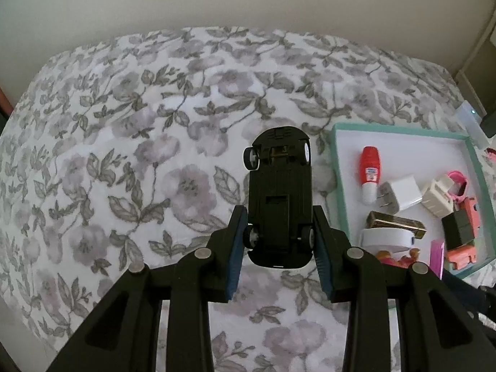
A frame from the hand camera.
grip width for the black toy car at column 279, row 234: 1.3 in
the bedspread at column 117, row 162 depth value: 9.8 in
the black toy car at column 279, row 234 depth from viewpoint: 3.9 in
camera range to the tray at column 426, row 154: 11.7 in
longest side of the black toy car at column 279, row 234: 2.9 in
